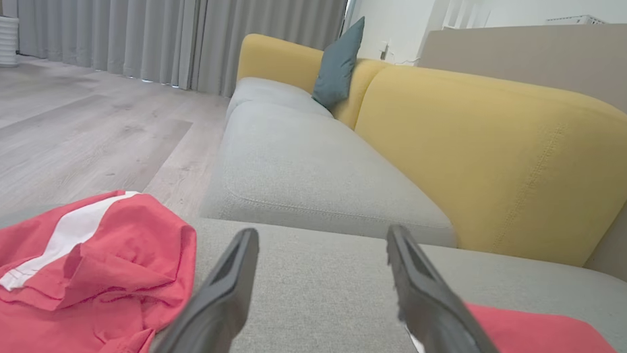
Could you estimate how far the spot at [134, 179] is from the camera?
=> 1325 mm
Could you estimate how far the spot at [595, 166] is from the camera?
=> 651 mm
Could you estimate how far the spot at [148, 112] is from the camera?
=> 2329 mm
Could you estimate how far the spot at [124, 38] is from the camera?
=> 3335 mm
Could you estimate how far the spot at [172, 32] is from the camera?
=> 3376 mm
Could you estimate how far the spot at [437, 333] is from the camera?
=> 67 mm
